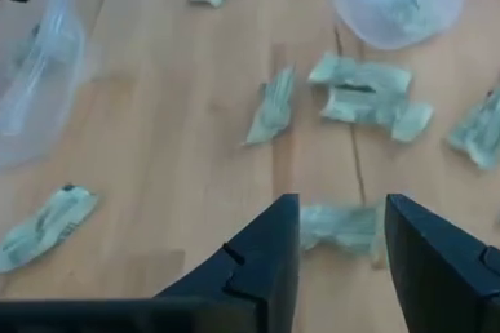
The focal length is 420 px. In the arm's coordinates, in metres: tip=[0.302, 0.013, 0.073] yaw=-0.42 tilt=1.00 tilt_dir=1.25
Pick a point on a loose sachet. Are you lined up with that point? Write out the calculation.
Loose sachet: at (337, 226)
Going straight down, the gripper lands at: (367, 307)
Gap right in the picture ≈ -0.011 m
Gap up in the picture ≈ 0.037 m
Picture right, in the arm's axes = (cos(yaw), sin(yaw)) = (cos(-0.42), sin(-0.42)) = (0.913, -0.408)
Picture up, in the arm's axes = (-sin(yaw), cos(yaw)) = (0.408, 0.913)
Move = gap right · picture right + gap up · picture up = -0.011 · (0.913, -0.408) + 0.037 · (0.408, 0.913) = (0.005, 0.038) m
Goal = tip + move = (0.302, 0.013) + (0.005, 0.038) = (0.307, 0.051) m
Length of the move = √(0.005² + 0.038²) = 0.038 m
Lined up (within 0.02 m)? 0.038 ≥ 0.02, so no
